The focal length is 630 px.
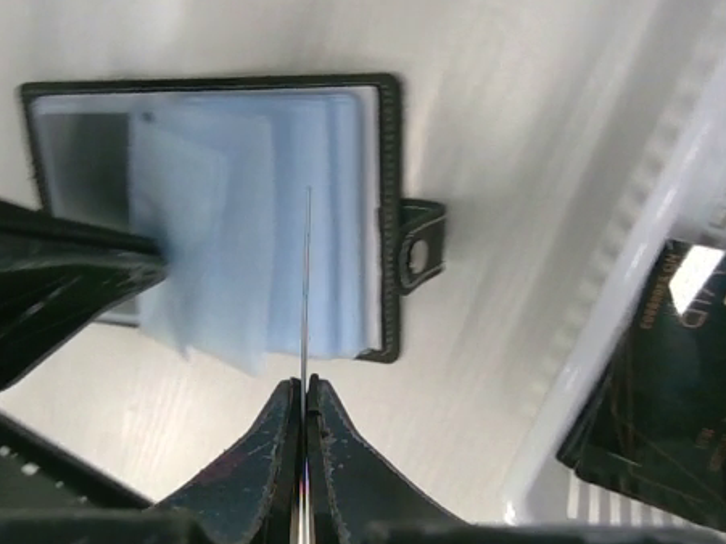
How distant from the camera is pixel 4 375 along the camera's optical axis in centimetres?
21.1

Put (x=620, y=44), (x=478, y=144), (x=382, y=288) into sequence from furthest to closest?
1. (x=382, y=288)
2. (x=478, y=144)
3. (x=620, y=44)

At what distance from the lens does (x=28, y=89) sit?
0.25 metres

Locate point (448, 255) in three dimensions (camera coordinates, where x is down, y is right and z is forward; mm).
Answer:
(-6, 29, 221)

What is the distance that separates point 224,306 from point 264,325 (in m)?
0.02

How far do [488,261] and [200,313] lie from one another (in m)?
0.12

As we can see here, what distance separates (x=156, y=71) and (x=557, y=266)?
0.16 meters

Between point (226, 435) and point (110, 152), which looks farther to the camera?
point (226, 435)

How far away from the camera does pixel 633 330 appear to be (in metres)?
0.20

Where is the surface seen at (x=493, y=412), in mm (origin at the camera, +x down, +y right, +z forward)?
(53, 48, 235)

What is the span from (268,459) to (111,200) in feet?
0.62

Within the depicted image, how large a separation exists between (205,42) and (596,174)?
0.14m

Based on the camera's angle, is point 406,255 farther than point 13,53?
No

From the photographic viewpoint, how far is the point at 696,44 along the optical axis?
180mm

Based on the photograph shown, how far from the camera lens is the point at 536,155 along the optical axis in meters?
0.20

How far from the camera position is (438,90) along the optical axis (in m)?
0.20

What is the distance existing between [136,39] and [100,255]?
8.1 centimetres

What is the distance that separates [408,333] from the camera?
0.772ft

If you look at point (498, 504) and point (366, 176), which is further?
point (498, 504)

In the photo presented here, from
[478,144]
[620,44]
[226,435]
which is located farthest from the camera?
[226,435]

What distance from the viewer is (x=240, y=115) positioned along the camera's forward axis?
0.22 m

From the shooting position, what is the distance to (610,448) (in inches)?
8.50

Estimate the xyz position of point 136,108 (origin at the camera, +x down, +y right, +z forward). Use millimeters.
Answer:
(-61, -85, 233)
